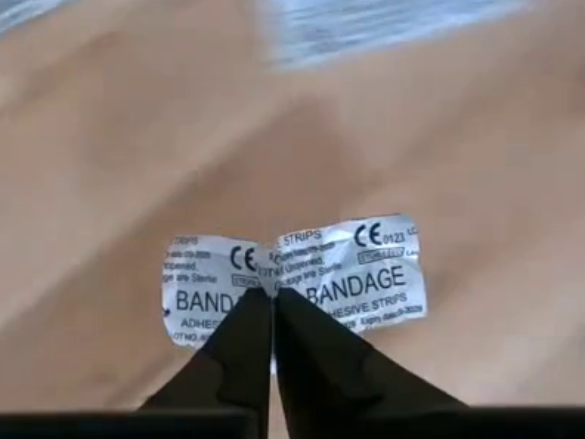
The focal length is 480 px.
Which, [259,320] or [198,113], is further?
[198,113]

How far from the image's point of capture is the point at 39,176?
132 mm

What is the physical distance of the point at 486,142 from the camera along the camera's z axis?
0.179m

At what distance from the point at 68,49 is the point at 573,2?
17.6 cm

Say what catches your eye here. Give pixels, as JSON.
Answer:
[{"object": "bandage sachet", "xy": [299, 286]}]

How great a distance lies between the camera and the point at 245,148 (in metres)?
0.152

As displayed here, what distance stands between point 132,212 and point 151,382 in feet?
0.180

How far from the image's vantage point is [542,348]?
0.195 metres

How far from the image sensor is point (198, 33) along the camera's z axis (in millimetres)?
144

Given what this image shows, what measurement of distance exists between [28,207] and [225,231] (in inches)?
2.35

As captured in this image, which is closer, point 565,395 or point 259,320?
point 259,320

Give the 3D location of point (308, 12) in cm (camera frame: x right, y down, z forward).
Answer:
(0.4, -6.6, 15.4)

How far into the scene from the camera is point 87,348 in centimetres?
14.1

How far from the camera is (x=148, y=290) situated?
0.477 ft

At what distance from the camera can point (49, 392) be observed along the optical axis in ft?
0.452

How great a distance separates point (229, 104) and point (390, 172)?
0.060m

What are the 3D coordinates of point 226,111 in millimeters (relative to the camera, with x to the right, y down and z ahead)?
(-21, -34, 149)

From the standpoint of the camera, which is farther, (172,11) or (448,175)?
(448,175)
